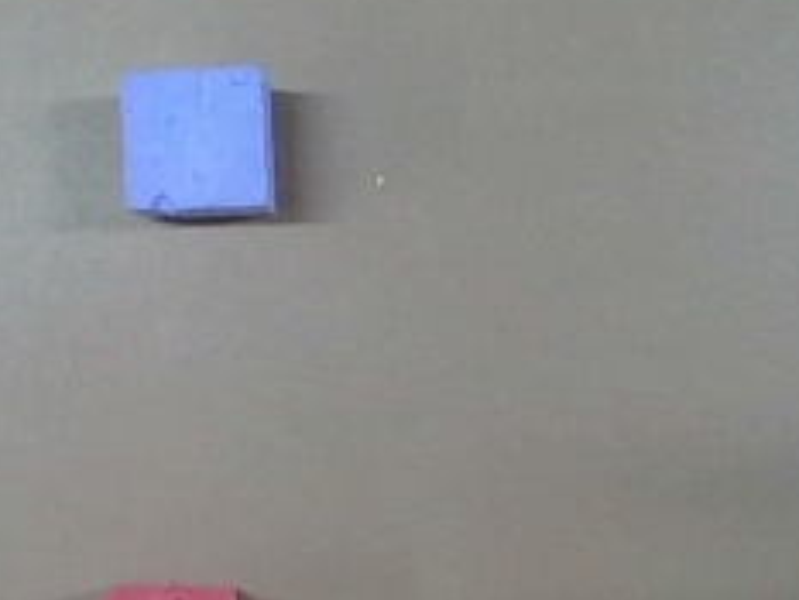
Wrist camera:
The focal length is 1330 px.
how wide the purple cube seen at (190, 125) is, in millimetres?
63 millimeters
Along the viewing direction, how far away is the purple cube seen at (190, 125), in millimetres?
565 millimeters
